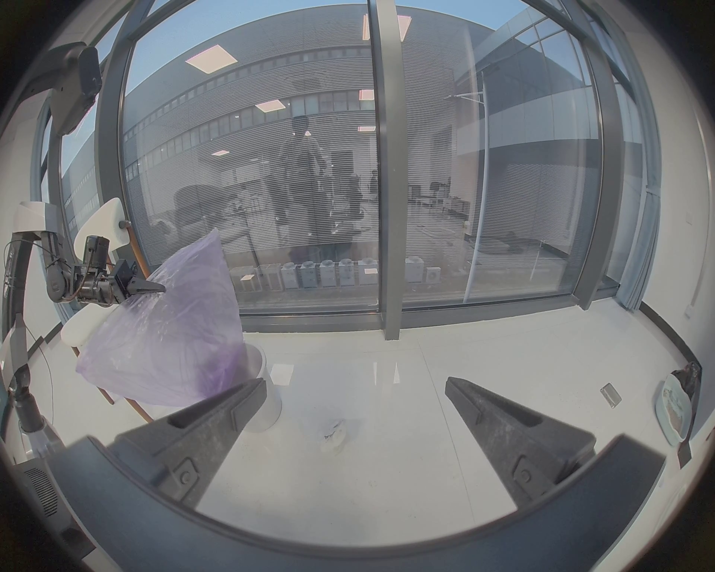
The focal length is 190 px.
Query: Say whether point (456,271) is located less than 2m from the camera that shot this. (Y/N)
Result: Y
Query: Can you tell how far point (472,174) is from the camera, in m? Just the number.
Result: 0.695
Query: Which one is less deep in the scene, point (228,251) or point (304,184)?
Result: point (304,184)
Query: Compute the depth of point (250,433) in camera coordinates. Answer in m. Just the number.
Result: 0.479
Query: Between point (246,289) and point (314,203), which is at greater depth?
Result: point (246,289)
